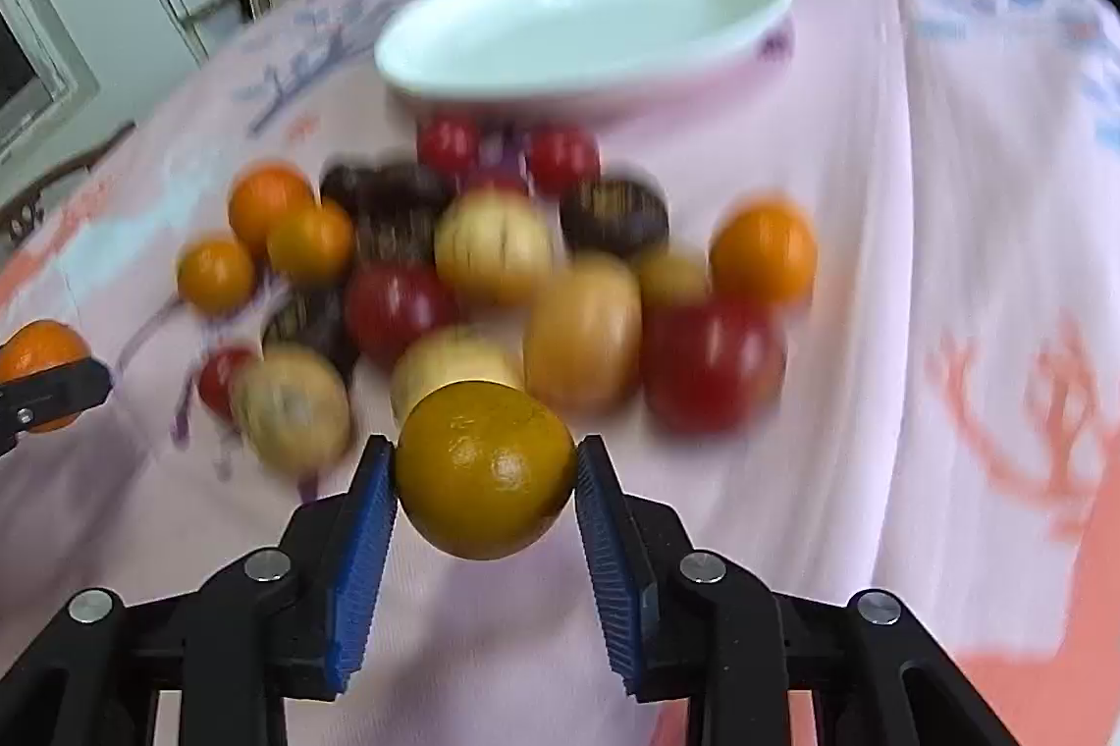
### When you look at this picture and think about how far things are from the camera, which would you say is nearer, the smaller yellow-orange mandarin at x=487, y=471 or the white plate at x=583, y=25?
the smaller yellow-orange mandarin

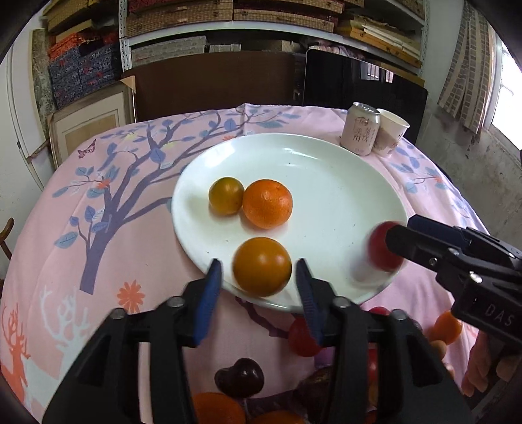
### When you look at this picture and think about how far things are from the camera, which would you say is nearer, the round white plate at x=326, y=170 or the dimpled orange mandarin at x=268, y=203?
the dimpled orange mandarin

